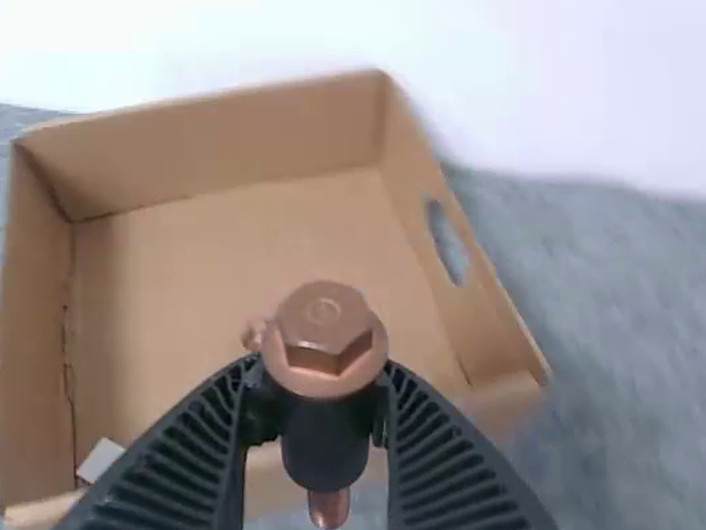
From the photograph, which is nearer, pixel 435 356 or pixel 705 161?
pixel 435 356

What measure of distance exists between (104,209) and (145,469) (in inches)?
11.13

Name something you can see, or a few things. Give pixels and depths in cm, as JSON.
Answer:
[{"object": "cardboard box", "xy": [229, 146], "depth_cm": 33.6}, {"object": "black sleeve", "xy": [325, 438], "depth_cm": 11.7}]

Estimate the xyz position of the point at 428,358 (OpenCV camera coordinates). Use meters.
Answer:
(0.039, 0.048, 0.307)

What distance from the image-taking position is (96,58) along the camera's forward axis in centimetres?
37.5

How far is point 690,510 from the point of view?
0.269 m

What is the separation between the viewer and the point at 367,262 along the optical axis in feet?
1.121

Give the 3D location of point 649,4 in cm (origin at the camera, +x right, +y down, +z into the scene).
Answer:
(14.4, -12.7, 29.4)

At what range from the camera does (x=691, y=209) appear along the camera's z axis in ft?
1.252

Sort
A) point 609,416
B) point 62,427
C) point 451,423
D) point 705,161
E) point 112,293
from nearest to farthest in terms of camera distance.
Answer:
point 451,423, point 62,427, point 609,416, point 112,293, point 705,161

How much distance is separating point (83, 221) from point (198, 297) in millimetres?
86

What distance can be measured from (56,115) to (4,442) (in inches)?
10.53

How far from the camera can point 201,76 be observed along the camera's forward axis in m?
0.372

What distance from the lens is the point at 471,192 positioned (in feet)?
1.257

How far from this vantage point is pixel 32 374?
24.7 cm

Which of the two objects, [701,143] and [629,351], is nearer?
[629,351]

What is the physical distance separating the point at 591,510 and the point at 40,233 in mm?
286

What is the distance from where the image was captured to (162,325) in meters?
0.312
